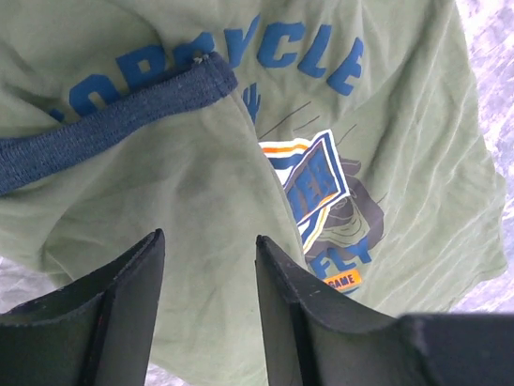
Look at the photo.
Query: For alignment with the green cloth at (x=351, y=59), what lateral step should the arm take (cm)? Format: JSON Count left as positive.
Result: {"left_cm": -6.6}
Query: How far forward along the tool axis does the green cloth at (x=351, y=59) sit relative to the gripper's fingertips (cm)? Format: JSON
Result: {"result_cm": 8.3}
